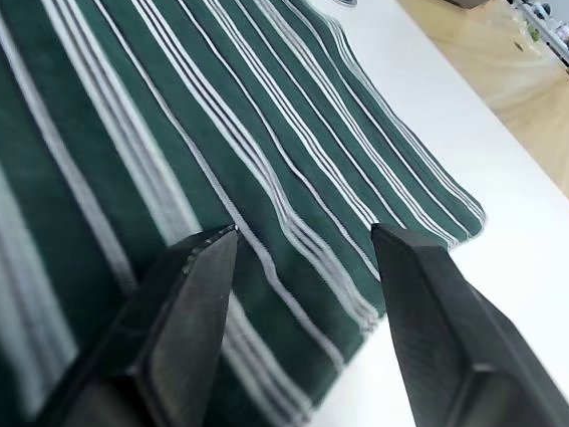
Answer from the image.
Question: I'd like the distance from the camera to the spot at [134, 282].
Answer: 8.8 centimetres.

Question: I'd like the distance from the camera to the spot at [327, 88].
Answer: 20.2 centimetres.

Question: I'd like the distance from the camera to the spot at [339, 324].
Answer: 10.8 centimetres.

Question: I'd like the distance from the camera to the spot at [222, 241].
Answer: 8.6 centimetres.

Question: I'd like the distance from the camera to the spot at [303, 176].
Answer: 14.8 centimetres.

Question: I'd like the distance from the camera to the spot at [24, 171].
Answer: 9.1 centimetres.

